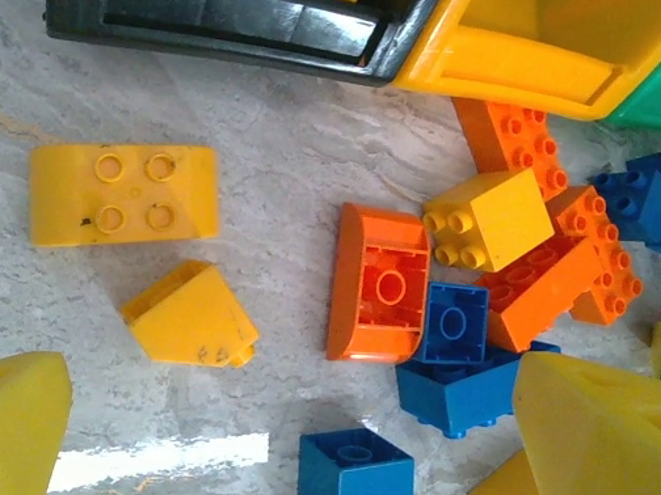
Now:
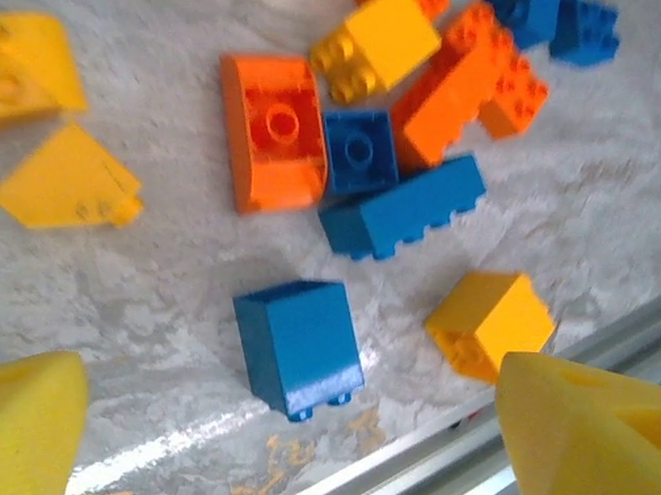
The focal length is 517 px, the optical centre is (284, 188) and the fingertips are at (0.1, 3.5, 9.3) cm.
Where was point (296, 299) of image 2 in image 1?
[370, 471]
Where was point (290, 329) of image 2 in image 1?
out of view
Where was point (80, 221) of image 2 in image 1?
[198, 362]
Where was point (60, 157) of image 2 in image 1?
[196, 299]
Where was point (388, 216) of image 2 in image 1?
[469, 400]
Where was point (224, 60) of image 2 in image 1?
[348, 207]
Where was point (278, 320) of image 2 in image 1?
[348, 490]
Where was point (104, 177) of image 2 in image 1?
[228, 324]
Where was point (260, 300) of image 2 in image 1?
[333, 460]
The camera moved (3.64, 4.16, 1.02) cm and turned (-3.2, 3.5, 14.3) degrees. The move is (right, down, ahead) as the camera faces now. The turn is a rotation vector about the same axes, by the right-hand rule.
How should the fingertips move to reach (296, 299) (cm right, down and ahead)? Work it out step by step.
Match in image 1: (370, 471)
Lens distortion: small
With the camera's turn undone = (370, 471) rotated by (3.2, -3.5, -14.3) degrees = (397, 407)
Shift in y = 407 - 299 = 108 px
Pixels from centre = 407 - 188 = 219 px
Depth = (focal length * move down - pixels from centre * move ahead) / shift = (517 * 4.16 - 219 * 1.02) / 108 = (2150.72 - 223.38) / 108 = 1927.34 / 108 = 17.8 cm
Right of the camera = (x - centre x) * depth / focal length = (296 - 284) * 17.8 / 517 = 0.4 cm
Down from the camera = (y - centre y) * depth / focal length = (299 - 188) * 17.8 / 517 = 3.8 cm
From the fingertips = (right, down, depth) - fingertips = (0.4, 3.8, 17.8) - (0.1, 3.5, 9.3) = (0.3, 0.3, 8.5) cm
Between the fingers? no
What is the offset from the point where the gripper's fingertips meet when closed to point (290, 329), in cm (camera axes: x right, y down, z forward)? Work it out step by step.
Match in image 1: out of view, so can't triangulate
Depth by eye: about 17.3 cm
Right of the camera = (x - centre x) * depth / focal length = (290 - 284) * 17.3 / 517 = 0.2 cm
Down from the camera = (y - centre y) * depth / focal length = (329 - 188) * 17.3 / 517 = 4.7 cm
From the fingertips = (right, down, depth) - fingertips = (0.2, 4.7, 17.3) - (0.1, 3.5, 9.3) = (0.1, 1.2, 8.0) cm
Between the fingers? no
